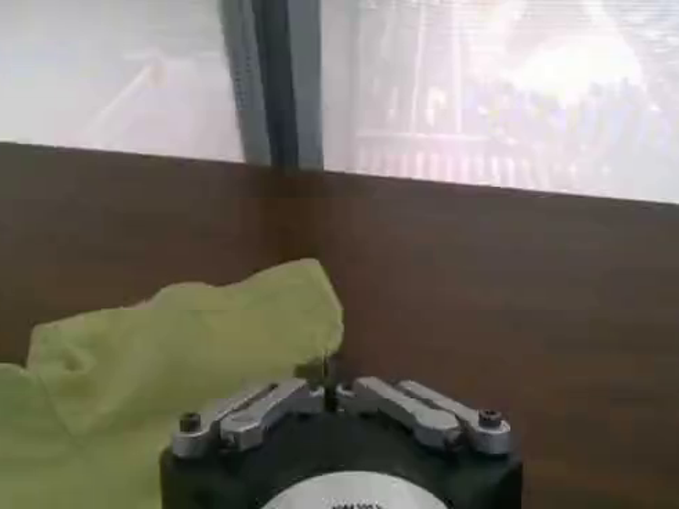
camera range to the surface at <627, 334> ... 256mm.
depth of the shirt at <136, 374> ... 217mm.
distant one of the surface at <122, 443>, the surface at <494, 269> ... The surface at <494, 269>.
